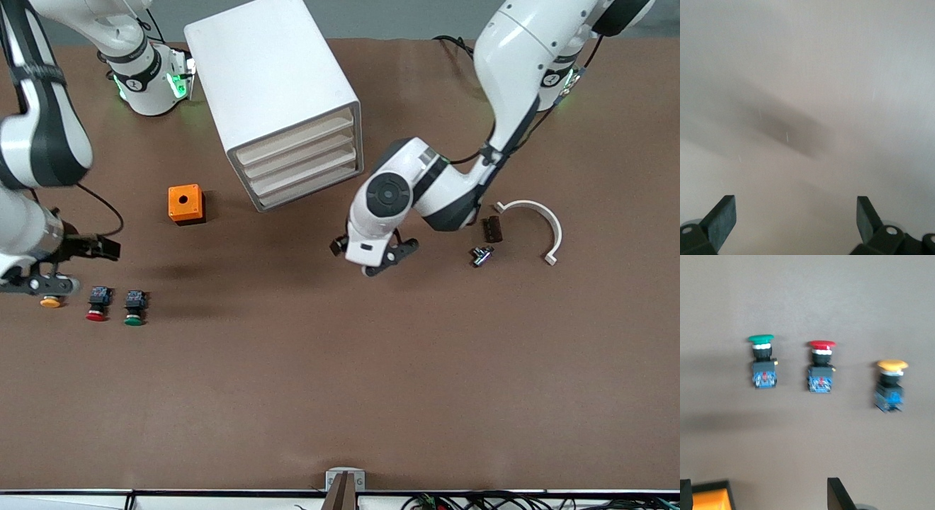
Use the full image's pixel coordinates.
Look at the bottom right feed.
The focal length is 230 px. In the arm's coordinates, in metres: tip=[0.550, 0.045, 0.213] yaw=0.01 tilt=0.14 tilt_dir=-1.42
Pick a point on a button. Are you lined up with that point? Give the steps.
Button: at (762, 363)
Where the gripper would land: (764, 400)
Gap right in the image ≈ 0.000 m
Gap up in the image ≈ 0.064 m
Image right, in the arm's axes = (cos(yaw), sin(yaw)) = (cos(0.01), sin(0.01)) = (1.000, 0.010)
Image up, in the arm's axes = (-sin(yaw), cos(yaw)) = (-0.010, 1.000)
Move = gap right · image right + gap up · image up = 0.000 · (1.000, 0.010) + 0.064 · (-0.010, 1.000) = (-0.001, 0.064) m
Goal = tip + move = (0.550, 0.045) + (-0.001, 0.064) = (0.549, 0.109) m
Distance to move = √((-0.001)² + 0.064²) = 0.064 m
Lined up (within 0.02 m)? 0.064 ≥ 0.02, so no
